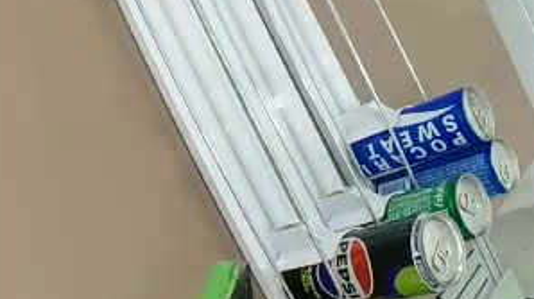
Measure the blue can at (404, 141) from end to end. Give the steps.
Real size ≈ 13.2 cm
Edges: (357, 159), (490, 110)
Size in the image = √((490 − 357)² + (159 − 110)²) = 142 px
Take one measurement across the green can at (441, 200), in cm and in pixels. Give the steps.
Real size ≈ 7.2 cm
Edges: (403, 192), (491, 211)
Size in the image = √((491 − 403)² + (211 − 192)²) = 90 px
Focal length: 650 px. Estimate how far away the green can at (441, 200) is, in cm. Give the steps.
Depth = focal length × real size / size in the image = 650 × 7.2 / 90 = 52.0 cm
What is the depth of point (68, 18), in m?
0.44
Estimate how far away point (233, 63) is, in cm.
53.8
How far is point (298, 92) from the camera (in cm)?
59.5
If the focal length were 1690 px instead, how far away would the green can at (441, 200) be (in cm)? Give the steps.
Depth = focal length × real size / size in the image = 1690 × 7.2 / 90 = 135.2 cm
